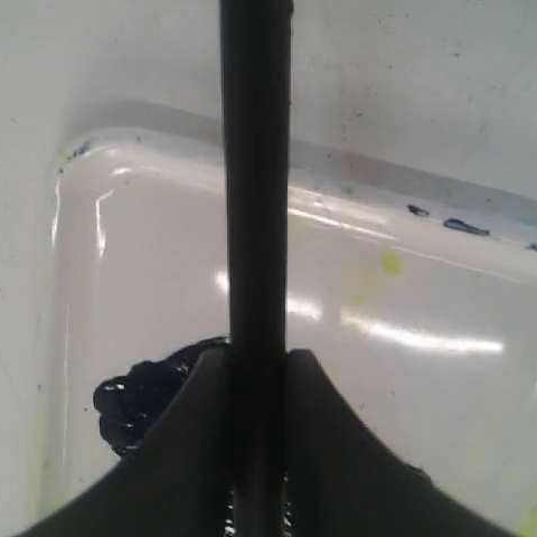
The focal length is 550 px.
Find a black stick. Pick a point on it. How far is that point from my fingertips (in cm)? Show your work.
Where the fingertips would meet: pixel (257, 390), depth: about 12.0 cm
Black stick: pixel (255, 25), depth: about 9.1 cm
Forward = object depth - fingertip depth = 9.1 - 12.0 = -2.9 cm
Right of the fingertips: about -0.1 cm
Down from the fingertips: about -6.8 cm
Total distance = sqrt(forward^2 + right^2 + down^2) = sqrt((-2.9)^2 + (-0.1)^2 + (-6.8)^2) = 7.4 cm
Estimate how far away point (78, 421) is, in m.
0.243
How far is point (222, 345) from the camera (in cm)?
20.3
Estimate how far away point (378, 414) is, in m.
0.201
